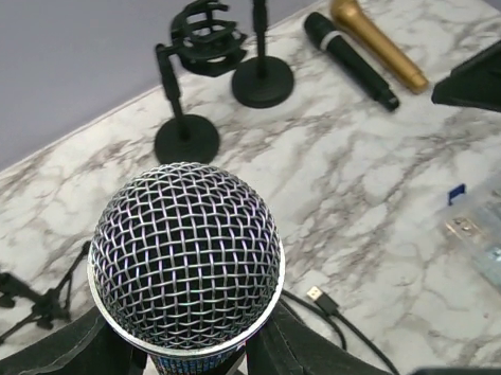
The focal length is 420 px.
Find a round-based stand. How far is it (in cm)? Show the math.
Pixel: (254, 91)
Edges: (232, 82), (293, 82)
Size in the image = 293 - 232 = 61 px
True size ≈ 10.4 cm
Depth = focal length × true size / size in the image = 420 × 10.4 / 61 = 71.6 cm
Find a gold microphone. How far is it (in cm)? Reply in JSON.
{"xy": [349, 16], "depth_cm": 71.1}
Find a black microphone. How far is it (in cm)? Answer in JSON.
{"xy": [325, 37], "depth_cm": 69.8}
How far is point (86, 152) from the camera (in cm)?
70.7
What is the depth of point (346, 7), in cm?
71.2
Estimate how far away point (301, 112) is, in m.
0.679
